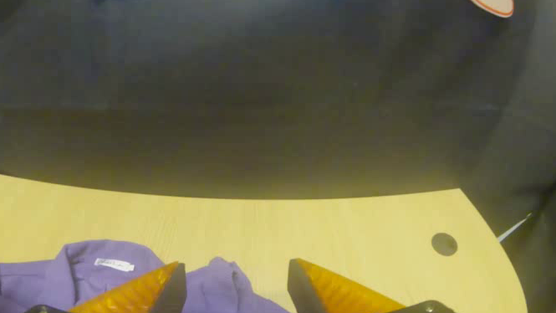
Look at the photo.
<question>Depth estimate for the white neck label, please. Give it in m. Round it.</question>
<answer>0.27 m</answer>
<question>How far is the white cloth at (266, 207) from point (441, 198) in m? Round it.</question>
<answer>white cloth not found</answer>
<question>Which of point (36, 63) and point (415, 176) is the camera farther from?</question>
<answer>point (415, 176)</answer>
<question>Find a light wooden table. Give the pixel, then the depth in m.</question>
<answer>(282, 228), 0.39 m</answer>
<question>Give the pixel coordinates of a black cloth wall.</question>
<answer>(232, 111)</answer>
